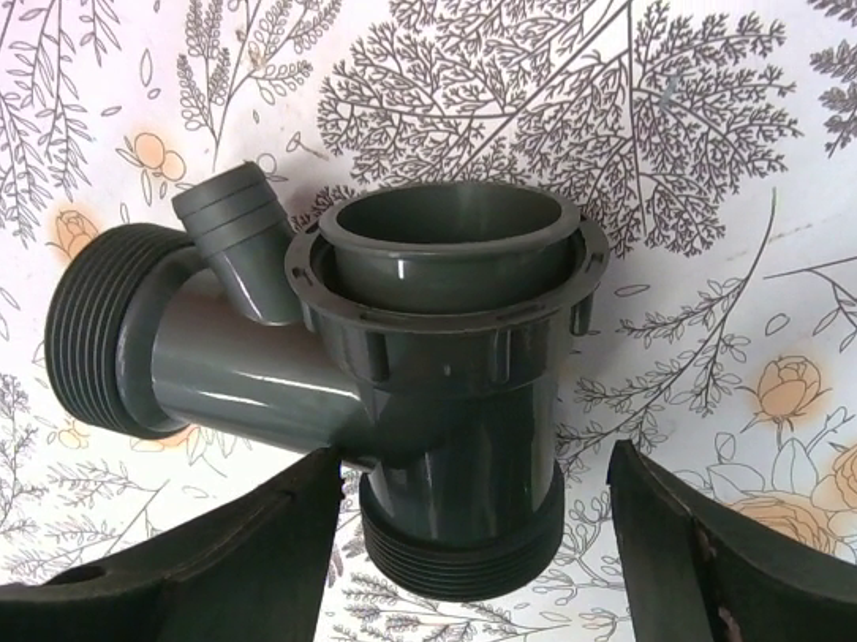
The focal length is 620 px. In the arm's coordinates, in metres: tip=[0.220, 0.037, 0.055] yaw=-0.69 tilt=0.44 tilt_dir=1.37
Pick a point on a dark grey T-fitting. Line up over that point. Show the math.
Dark grey T-fitting: at (397, 336)
Going straight down, the gripper lands at: (475, 463)
Error right in the image: about -0.010 m
Error up in the image: about 0.041 m
Image right, in the arm's axes = (cos(yaw), sin(yaw)) = (cos(-0.69), sin(-0.69)) = (0.771, -0.637)
Image up, in the arm's axes = (-sin(yaw), cos(yaw)) = (0.637, 0.771)
Move = error right * image right + error up * image up = -0.010 * (0.771, -0.637) + 0.041 * (0.637, 0.771) = (0.018, 0.038) m
Goal = tip + move = (0.220, 0.037) + (0.018, 0.038) = (0.238, 0.075) m
Length of the move = sqrt(0.018^2 + 0.038^2) = 0.042 m
Already lined up (within 0.02 m)? 0.042 >= 0.02, so no
